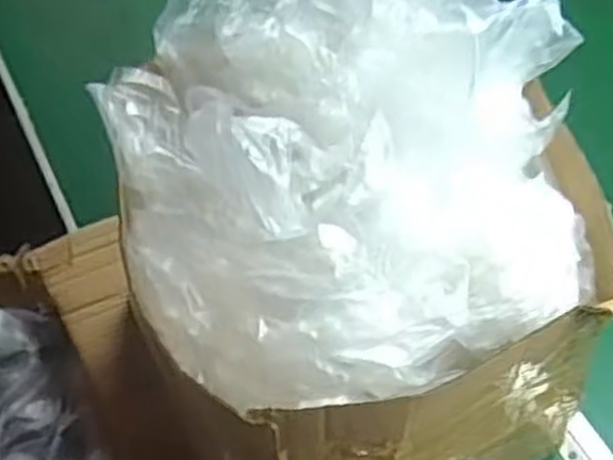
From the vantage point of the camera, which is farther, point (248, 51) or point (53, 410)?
point (53, 410)

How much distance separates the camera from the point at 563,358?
0.636 m

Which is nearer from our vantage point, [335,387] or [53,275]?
[335,387]

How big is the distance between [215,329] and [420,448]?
0.544 feet

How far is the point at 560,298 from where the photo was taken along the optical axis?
22.08 inches

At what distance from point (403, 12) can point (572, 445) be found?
0.443 metres

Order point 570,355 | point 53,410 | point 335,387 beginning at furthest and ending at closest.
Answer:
point 53,410 > point 570,355 > point 335,387

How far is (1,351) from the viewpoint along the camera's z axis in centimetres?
89.6

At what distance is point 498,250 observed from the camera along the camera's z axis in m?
0.597

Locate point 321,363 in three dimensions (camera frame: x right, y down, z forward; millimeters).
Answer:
(10, 89, 564)

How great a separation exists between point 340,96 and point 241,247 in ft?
0.394

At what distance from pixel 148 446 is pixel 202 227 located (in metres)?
0.326

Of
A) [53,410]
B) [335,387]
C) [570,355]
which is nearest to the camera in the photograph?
[335,387]

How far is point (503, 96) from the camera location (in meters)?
0.613

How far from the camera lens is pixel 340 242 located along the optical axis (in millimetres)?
540

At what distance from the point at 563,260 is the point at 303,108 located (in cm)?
20.6

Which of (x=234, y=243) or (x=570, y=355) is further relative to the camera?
(x=570, y=355)

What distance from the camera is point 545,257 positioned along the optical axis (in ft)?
1.936

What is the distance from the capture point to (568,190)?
25.17 inches

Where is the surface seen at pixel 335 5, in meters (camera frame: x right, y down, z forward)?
(0.022, -0.172, 0.691)

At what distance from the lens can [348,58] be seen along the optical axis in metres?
0.609

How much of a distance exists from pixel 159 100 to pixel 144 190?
0.065 meters

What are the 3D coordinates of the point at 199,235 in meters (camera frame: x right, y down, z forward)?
(-0.072, 0.005, 0.580)
